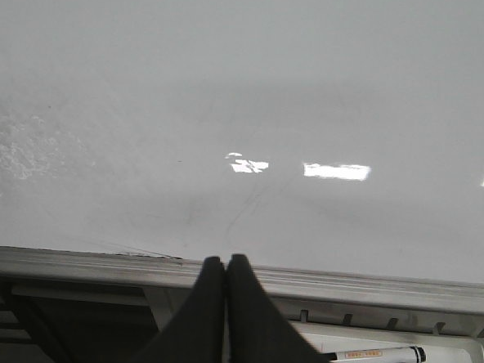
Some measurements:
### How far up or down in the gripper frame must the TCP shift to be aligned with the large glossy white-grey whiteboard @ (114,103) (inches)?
up 0.8

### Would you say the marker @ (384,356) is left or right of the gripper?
right

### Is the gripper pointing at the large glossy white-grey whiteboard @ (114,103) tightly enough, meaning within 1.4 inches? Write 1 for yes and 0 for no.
0

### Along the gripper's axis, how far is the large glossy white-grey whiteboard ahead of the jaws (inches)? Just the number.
7.0

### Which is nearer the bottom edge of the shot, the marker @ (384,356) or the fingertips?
the marker @ (384,356)

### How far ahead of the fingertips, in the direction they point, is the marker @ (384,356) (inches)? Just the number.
7.4

